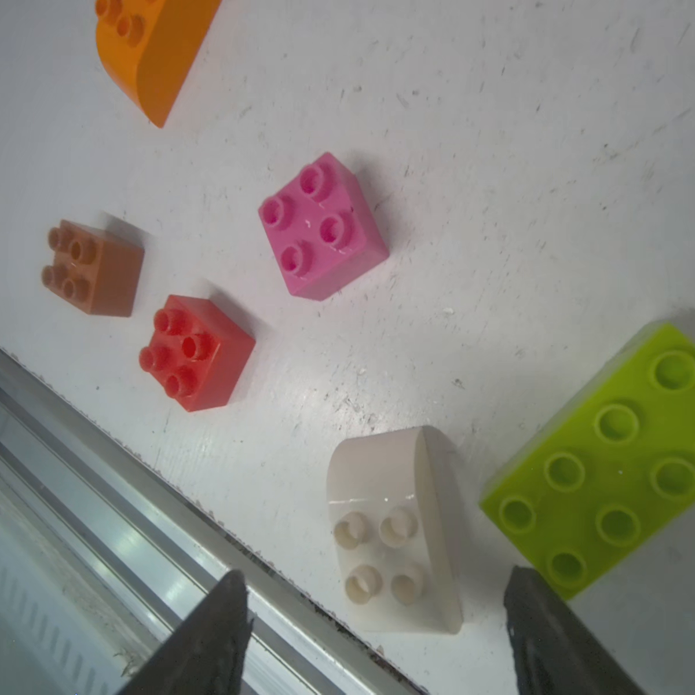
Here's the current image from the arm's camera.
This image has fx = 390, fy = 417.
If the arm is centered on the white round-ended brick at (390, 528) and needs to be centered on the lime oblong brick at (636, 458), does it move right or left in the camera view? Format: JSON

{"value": "right"}

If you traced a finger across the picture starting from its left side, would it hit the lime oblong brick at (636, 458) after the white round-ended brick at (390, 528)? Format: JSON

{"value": "yes"}

